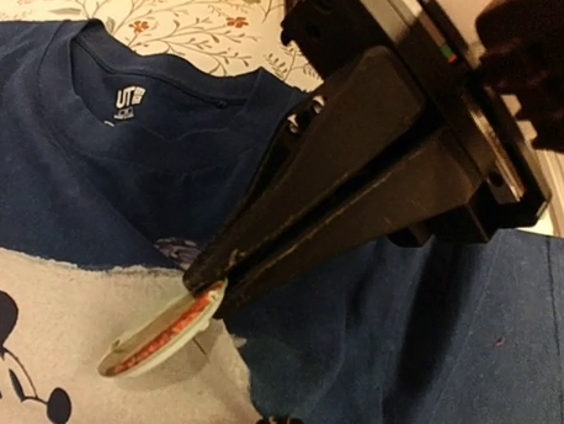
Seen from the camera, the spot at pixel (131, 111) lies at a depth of 9 inches.
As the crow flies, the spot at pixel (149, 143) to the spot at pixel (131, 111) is 1 inch.
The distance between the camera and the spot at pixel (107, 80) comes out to 9 inches.
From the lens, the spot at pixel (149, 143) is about 8 inches away.
